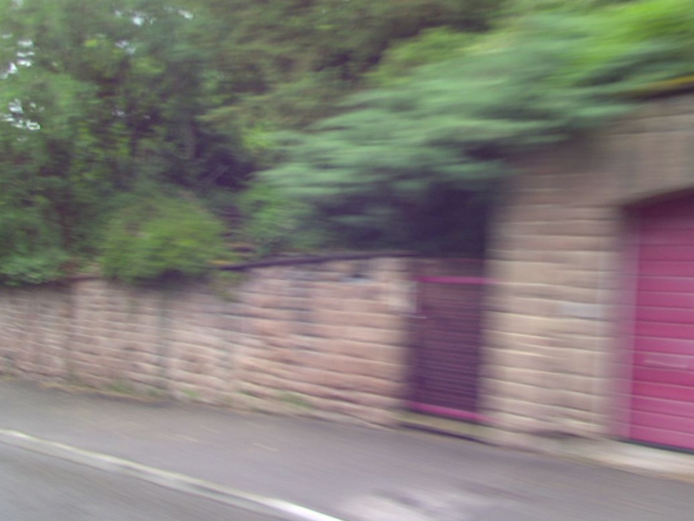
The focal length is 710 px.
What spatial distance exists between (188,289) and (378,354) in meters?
3.43

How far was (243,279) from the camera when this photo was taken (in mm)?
9141

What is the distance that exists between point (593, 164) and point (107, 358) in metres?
7.94

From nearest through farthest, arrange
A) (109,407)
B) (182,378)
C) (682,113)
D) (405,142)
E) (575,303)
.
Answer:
1. (682,113)
2. (575,303)
3. (405,142)
4. (109,407)
5. (182,378)

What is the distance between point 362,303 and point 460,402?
1.57 meters

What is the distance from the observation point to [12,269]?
40.8ft

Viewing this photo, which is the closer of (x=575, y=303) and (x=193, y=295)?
(x=575, y=303)

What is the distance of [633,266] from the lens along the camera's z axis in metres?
6.65

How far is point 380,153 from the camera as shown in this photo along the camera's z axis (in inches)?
282

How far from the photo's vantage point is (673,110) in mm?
6107

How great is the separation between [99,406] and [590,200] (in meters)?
6.69

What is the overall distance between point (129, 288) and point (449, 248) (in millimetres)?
4994

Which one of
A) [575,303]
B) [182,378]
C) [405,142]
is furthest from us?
[182,378]

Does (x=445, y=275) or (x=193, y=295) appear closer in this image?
(x=445, y=275)

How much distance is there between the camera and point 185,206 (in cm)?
1094

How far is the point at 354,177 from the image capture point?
26.3ft

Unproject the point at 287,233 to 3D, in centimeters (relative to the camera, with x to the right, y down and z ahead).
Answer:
(-98, -43, 1160)

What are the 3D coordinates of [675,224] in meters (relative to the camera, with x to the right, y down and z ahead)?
(2.86, -0.29, 6.44)

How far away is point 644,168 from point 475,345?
339 cm

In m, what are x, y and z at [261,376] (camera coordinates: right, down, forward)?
(-1.08, 1.43, 8.85)

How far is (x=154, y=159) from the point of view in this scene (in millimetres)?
15963

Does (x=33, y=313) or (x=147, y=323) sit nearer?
(x=147, y=323)

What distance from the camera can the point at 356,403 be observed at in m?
7.82
